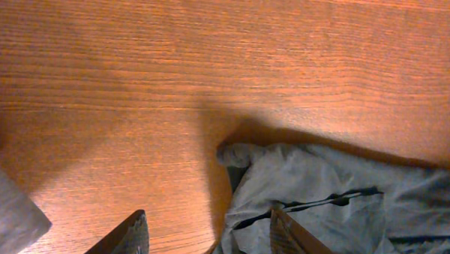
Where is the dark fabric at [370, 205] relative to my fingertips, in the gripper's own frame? right 7.7 in, down 5.2 in, forward 6.1 in
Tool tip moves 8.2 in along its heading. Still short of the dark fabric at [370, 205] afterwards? no
